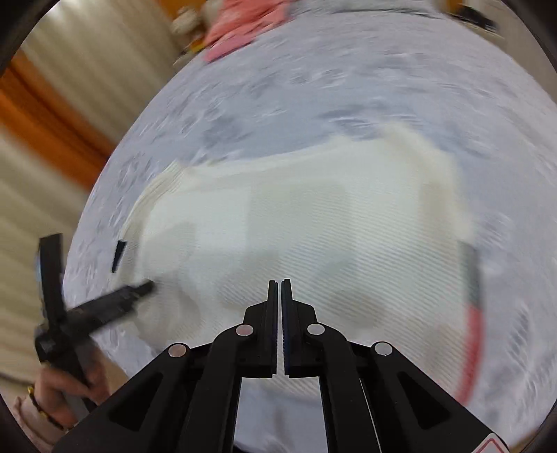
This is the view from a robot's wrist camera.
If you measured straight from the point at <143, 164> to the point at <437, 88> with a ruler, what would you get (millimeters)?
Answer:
647 mm
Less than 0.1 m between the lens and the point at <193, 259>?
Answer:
No
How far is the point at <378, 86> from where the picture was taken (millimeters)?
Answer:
271 mm
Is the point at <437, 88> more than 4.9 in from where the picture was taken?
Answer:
Yes
